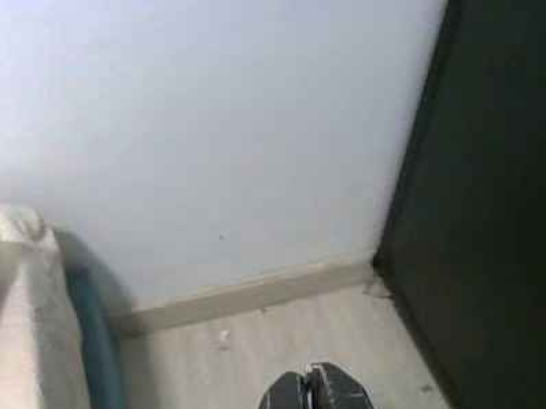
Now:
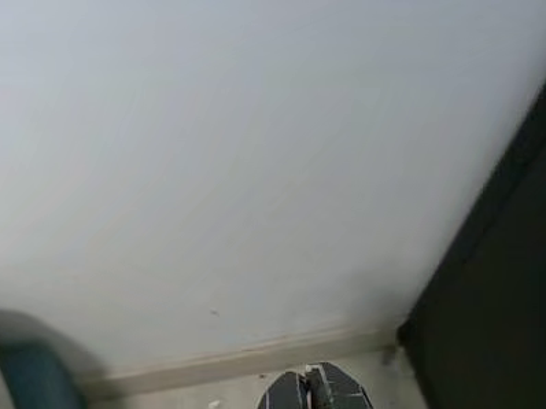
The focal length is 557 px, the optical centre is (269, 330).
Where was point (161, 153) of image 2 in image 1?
[187, 70]
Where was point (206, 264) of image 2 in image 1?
[217, 181]
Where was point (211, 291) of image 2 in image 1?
[220, 213]
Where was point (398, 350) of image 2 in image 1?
[375, 280]
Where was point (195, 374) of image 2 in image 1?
[206, 308]
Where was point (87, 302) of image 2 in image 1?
[123, 220]
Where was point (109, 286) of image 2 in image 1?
[142, 201]
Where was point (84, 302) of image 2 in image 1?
[121, 220]
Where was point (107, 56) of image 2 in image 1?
out of view
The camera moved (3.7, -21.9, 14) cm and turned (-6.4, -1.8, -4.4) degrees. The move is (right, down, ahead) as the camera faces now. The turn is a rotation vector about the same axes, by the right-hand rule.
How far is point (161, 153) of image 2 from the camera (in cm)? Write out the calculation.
Same point in image 1: (187, 70)
Lens distortion: small
Without the rotation = (187, 70) rotated by (6.4, 1.8, 4.4) degrees = (224, -14)
Parallax in y = -14 - 153 = -167 px
Pixels from centre = -14 - 330 = -344 px
Depth = (focal length * move down - pixels from centre * move ahead) / parallax = (557 * (-21.9) - (-344) * 14) / (-167) = (-12198.3 - (-4816)) / (-167) = -7382.3 / (-167) = 44.2 cm
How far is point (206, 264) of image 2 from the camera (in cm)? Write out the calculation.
Same point in image 1: (217, 181)
Lens distortion: small
Without the rotation = (217, 181) rotated by (6.4, 1.8, 4.4) degrees = (247, 109)
Parallax in y = 109 - 264 = -155 px
Pixels from centre = 109 - 330 = -221 px
Depth = (focal length * move down - pixels from centre * move ahead) / parallax = (557 * (-21.9) - (-221) * 14) / (-155) = (-12198.3 - (-3094)) / (-155) = -9104.3 / (-155) = 58.7 cm
